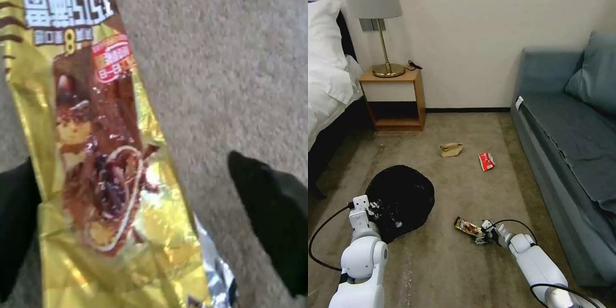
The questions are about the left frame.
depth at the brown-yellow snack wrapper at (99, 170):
9.7 cm
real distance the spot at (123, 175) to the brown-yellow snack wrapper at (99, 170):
1.0 cm
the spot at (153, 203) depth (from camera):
9.6 cm
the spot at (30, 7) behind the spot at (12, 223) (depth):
2.6 cm
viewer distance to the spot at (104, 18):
12.1 cm
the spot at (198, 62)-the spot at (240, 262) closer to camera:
the spot at (240, 262)
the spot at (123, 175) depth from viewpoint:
9.7 cm
